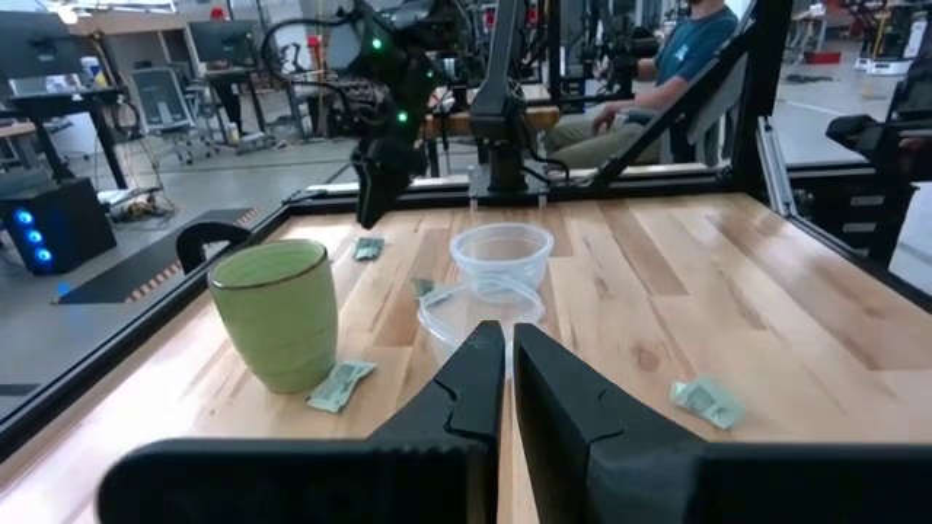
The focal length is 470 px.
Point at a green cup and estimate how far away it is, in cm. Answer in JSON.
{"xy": [273, 291], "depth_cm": 34.0}
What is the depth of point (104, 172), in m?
3.946
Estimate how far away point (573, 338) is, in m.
0.427
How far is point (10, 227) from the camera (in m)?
2.829
